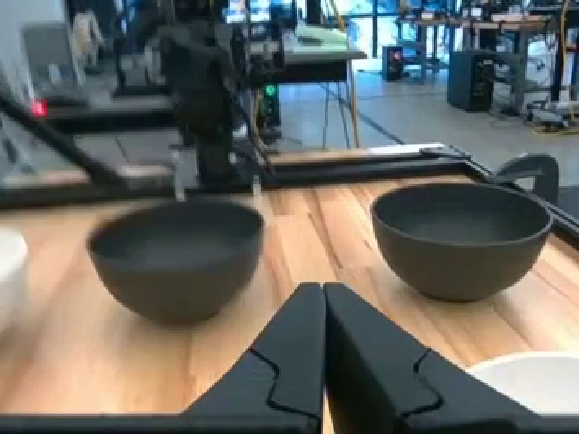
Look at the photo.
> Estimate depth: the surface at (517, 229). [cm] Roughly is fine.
48
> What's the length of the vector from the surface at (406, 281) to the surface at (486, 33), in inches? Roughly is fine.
189
